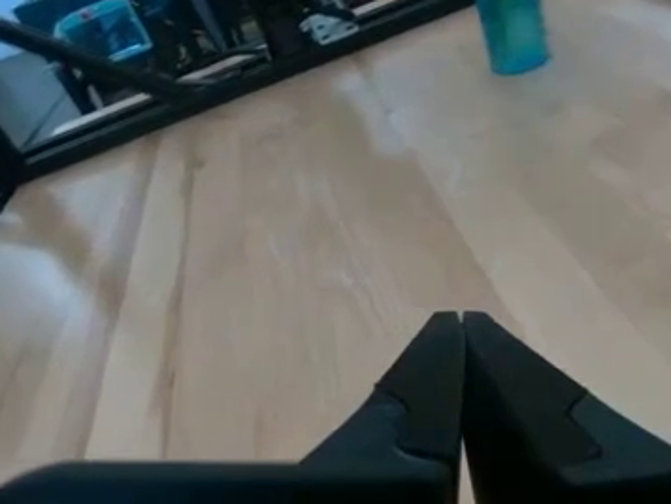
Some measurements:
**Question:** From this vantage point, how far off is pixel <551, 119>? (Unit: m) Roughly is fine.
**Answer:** It's about 0.44 m away.

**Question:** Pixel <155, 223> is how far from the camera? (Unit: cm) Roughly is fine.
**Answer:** Approximately 54 cm.

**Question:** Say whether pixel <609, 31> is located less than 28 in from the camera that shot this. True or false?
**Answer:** true

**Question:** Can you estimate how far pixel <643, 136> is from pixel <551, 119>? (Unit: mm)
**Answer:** I get 76 mm.

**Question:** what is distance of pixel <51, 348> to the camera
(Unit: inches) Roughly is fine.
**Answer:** The depth is 17 in.

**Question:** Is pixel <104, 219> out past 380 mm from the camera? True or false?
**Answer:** true

